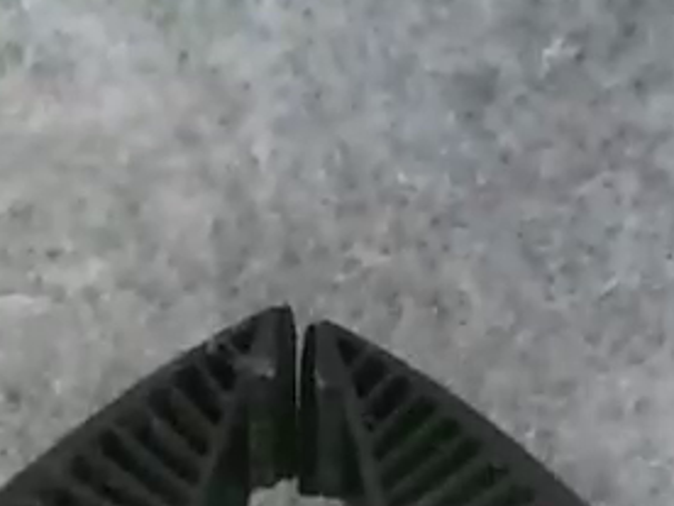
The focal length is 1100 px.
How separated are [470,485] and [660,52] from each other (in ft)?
0.211

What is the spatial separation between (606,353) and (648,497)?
0.020m

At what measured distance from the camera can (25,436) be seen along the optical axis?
0.126 meters

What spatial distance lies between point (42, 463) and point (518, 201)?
64 mm

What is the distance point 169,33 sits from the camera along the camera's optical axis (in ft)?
0.405

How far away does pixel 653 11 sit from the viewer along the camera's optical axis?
0.134 m

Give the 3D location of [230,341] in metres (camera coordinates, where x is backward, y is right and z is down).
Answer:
(-0.118, -0.011, 0.009)

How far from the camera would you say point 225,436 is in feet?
0.347

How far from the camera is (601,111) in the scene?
135mm

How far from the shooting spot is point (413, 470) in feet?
0.340

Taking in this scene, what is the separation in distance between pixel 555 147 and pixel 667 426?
3.9 cm

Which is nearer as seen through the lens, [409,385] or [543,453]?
[409,385]

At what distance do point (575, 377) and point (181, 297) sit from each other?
50mm

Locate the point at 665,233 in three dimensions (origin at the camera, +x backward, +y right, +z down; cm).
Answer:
(-13.8, 4.2, -0.2)

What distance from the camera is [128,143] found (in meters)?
0.124

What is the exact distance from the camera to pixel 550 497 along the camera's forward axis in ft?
0.321

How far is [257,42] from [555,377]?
0.181 ft

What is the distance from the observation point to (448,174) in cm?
13.2

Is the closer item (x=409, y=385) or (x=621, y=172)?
(x=409, y=385)

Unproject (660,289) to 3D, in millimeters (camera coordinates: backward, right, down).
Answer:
(-139, 41, 5)
